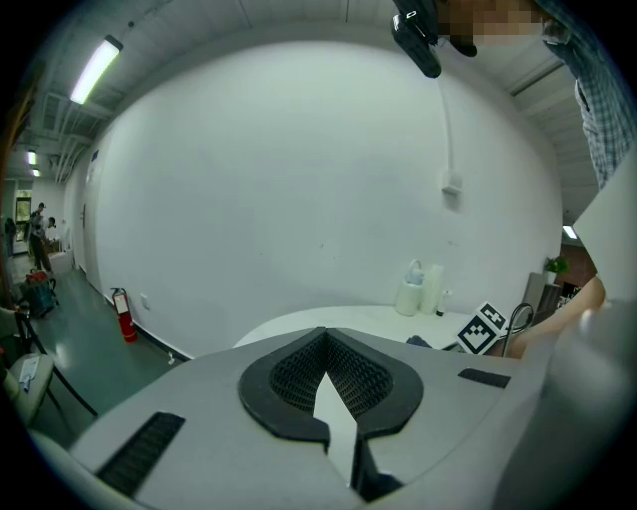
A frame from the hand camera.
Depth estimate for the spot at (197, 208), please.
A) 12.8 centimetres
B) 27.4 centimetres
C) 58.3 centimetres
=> C
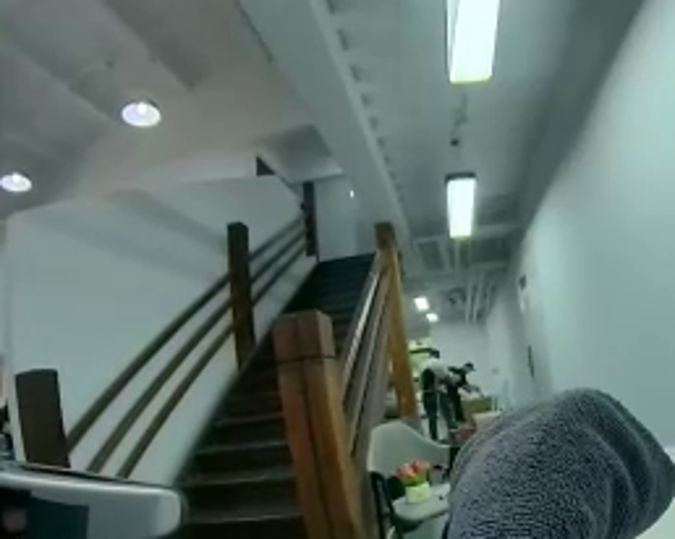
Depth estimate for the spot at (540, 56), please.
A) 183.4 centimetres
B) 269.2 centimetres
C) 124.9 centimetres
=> A
